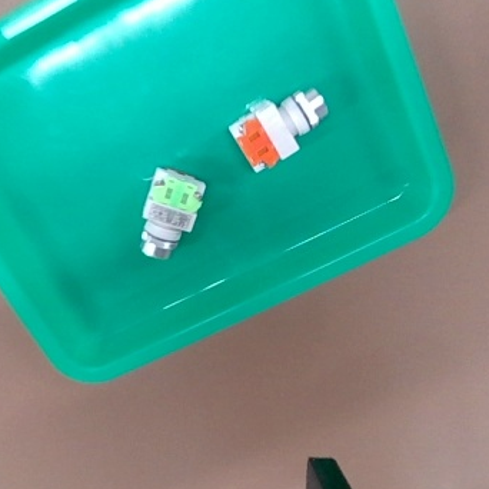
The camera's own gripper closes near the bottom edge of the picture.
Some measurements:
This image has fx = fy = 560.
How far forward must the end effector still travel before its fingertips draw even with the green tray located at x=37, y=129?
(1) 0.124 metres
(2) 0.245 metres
2

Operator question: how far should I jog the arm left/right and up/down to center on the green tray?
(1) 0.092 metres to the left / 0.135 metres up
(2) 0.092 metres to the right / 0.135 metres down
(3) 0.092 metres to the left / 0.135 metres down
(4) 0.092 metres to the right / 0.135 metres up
1

